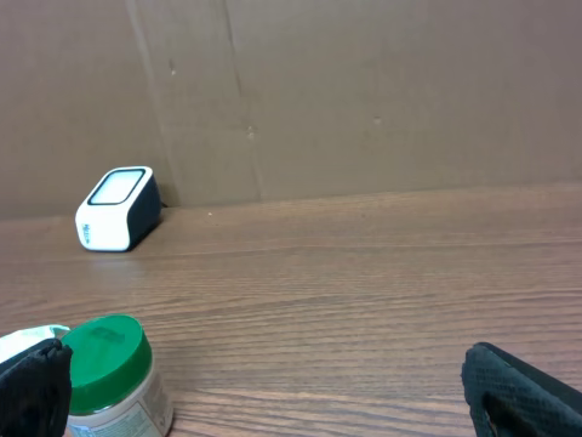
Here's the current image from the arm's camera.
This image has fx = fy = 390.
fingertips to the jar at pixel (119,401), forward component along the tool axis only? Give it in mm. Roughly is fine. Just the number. 102
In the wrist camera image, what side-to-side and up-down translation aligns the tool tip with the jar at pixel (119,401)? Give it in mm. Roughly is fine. 99 left, then 135 down
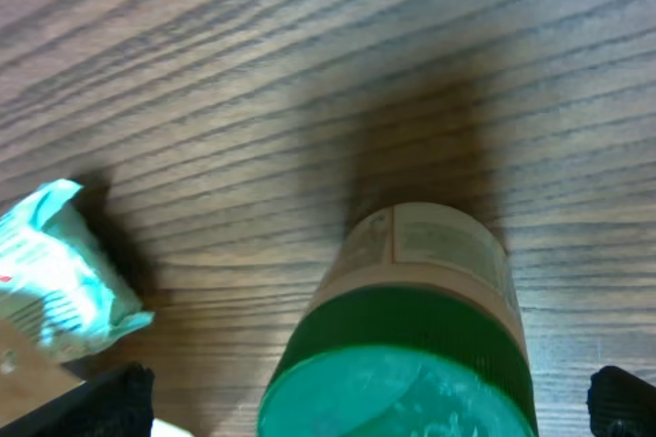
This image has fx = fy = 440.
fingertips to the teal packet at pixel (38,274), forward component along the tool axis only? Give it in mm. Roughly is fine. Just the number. 67
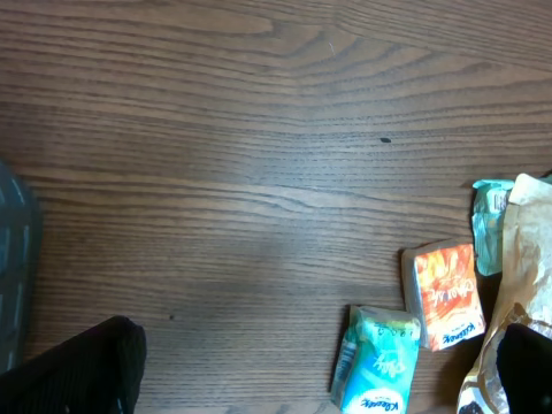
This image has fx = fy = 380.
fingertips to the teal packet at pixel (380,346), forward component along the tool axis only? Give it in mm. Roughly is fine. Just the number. 119
